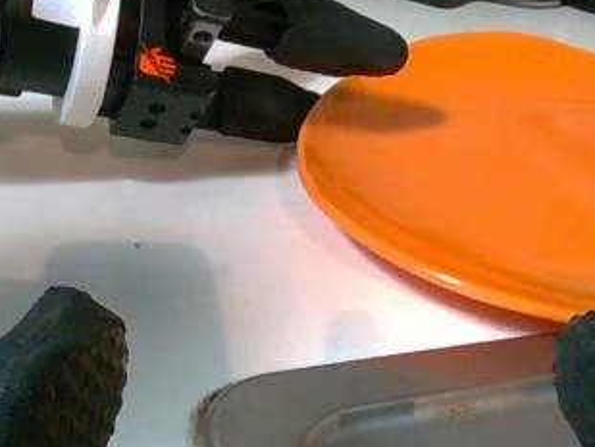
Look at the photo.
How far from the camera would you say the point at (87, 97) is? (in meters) 0.252 meters
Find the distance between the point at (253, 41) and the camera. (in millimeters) 270 millimeters
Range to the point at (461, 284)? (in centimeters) 21.6 centimeters
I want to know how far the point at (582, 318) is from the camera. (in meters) 0.097 meters
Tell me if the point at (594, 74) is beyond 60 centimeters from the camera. no
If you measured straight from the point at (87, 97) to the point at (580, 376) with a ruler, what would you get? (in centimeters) 19.9 centimeters
